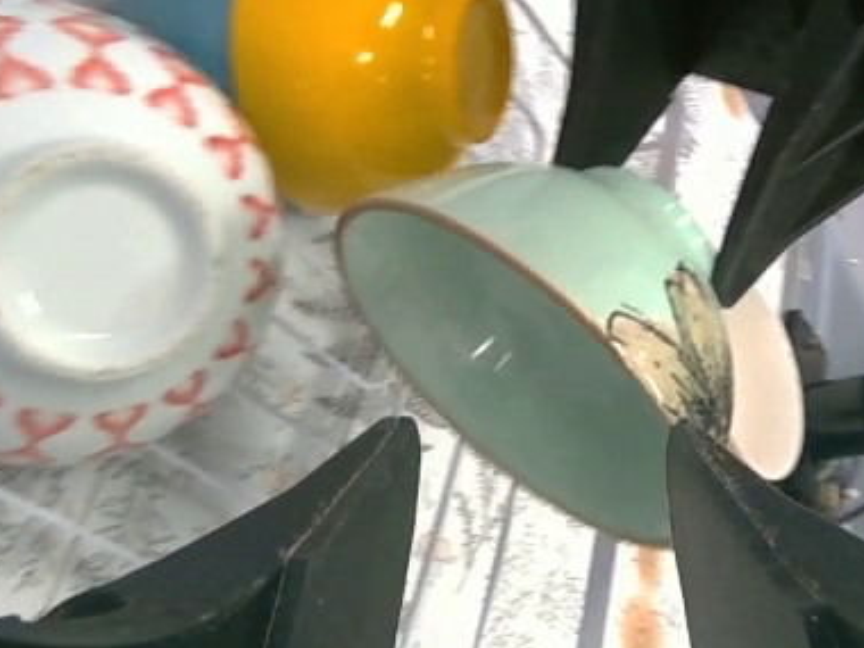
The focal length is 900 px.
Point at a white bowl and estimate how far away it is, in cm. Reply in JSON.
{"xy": [62, 228], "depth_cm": 17.9}
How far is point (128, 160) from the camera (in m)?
0.18
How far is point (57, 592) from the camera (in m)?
0.25
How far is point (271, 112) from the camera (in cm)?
26.9
